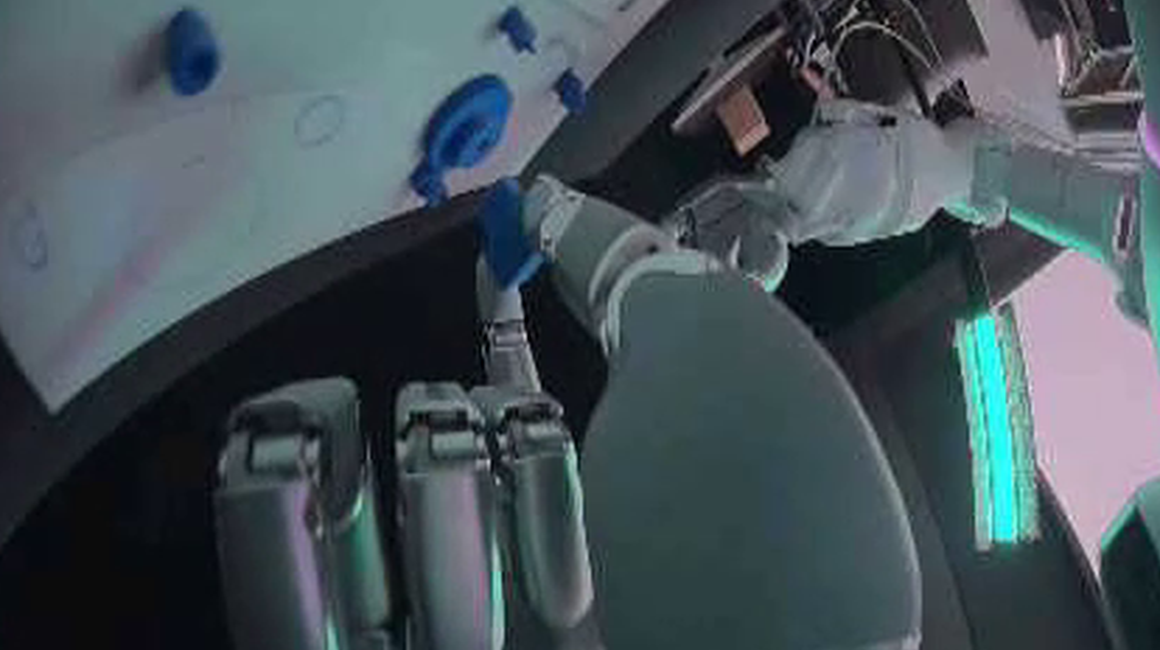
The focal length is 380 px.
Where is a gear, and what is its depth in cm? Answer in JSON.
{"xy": [463, 127], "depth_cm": 19.7}
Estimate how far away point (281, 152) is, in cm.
11.3
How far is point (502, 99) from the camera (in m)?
0.20
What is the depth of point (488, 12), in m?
0.15
